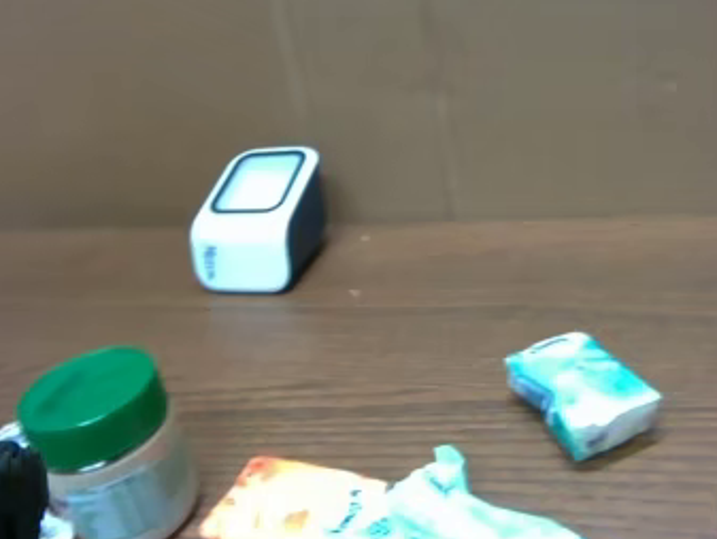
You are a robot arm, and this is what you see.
point (447,26) vs point (75,118) closest	point (447,26)
point (147,488) vs point (147,54) closest	point (147,488)
point (601,186) vs point (698,480) closest	point (698,480)
point (675,188) range from camera (cm)	57.5
spatial distance point (698,480) to point (147,488) (cm)	26.5
d(point (147,54), point (447,26)) (cm)	31.0
line length point (75,118) to point (601,186) (cm)	55.8
